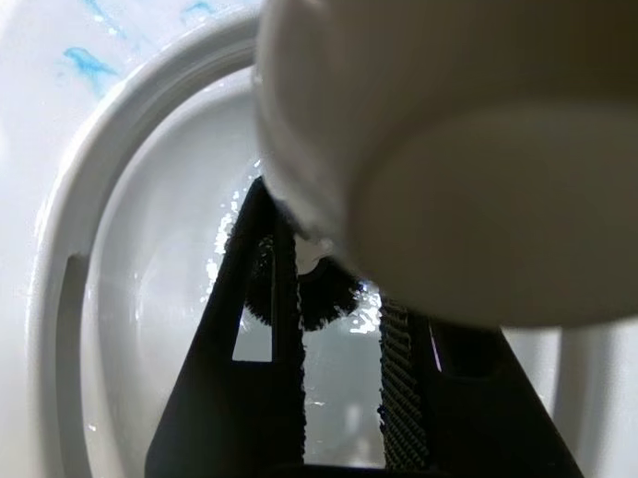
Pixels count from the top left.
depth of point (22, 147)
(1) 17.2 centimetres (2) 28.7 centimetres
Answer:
2
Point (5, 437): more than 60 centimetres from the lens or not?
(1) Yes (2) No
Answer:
2
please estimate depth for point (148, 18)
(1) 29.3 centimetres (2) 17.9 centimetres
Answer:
1
